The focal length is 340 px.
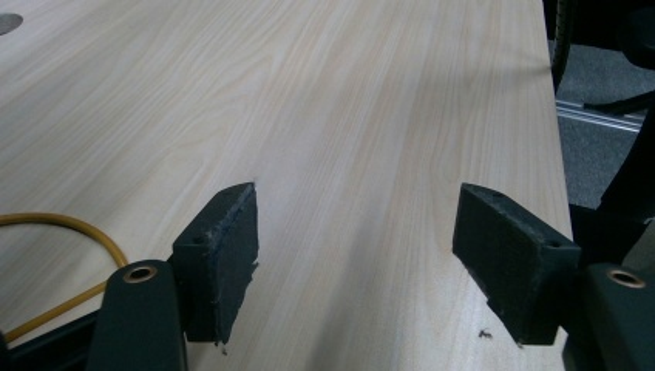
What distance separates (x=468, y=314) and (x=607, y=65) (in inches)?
68.46

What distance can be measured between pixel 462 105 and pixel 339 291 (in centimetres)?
17.5

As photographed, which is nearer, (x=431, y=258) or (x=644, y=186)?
(x=431, y=258)

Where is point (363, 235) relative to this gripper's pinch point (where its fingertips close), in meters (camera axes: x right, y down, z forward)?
(0.011, 0.021, 0.078)

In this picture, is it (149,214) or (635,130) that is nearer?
(149,214)

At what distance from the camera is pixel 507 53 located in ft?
0.985

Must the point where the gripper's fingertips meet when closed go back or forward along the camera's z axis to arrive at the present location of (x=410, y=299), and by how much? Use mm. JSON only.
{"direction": "forward", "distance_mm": 57}

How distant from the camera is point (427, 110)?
0.836ft

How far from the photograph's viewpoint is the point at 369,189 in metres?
0.211

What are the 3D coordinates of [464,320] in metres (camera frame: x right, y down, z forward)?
(0.067, 0.066, 0.164)

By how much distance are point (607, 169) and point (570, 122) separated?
0.699 ft

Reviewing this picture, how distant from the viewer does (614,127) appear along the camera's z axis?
116.8cm

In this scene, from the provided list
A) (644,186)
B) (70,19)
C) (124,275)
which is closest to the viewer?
(124,275)

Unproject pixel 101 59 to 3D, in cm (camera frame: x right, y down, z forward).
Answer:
(-19.9, -11.1, 29.2)

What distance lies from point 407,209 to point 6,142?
0.907 ft

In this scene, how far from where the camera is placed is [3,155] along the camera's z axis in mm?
226

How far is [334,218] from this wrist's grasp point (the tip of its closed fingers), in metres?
0.085

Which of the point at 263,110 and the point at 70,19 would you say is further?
the point at 70,19

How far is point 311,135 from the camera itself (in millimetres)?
238

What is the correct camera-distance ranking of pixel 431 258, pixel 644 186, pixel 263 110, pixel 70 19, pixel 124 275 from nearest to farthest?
pixel 124 275 < pixel 431 258 < pixel 263 110 < pixel 70 19 < pixel 644 186

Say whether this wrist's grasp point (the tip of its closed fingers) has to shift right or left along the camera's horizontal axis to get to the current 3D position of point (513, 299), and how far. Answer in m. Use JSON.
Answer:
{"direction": "right", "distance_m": 0.033}

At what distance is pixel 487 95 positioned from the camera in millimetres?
266

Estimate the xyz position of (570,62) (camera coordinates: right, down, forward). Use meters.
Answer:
(1.021, -0.517, 1.396)

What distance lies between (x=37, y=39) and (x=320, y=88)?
27.4 centimetres

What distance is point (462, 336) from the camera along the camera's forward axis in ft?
0.524

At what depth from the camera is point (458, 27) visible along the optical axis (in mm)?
326
